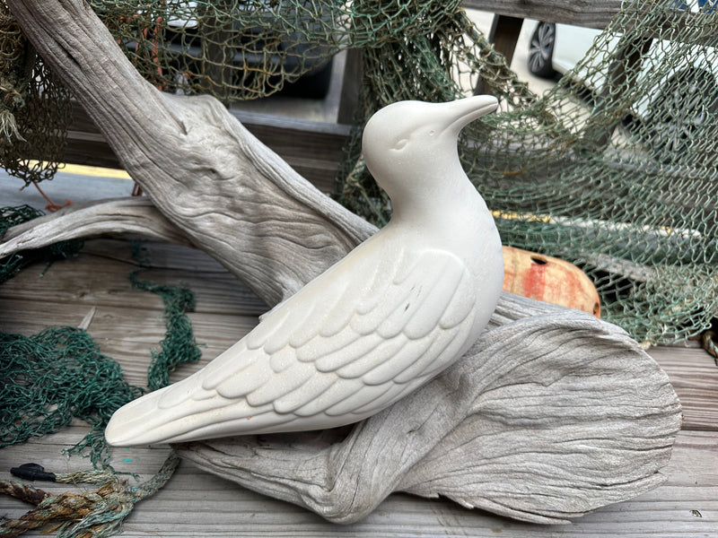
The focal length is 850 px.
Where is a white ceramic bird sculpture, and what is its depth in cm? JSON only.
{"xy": [355, 303], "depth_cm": 54.6}
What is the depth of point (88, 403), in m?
0.65
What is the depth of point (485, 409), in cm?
61.1
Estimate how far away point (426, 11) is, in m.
0.72
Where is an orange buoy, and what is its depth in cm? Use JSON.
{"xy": [548, 281], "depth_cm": 78.9}
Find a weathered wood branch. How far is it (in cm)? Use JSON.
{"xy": [488, 430], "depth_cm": 61.7}
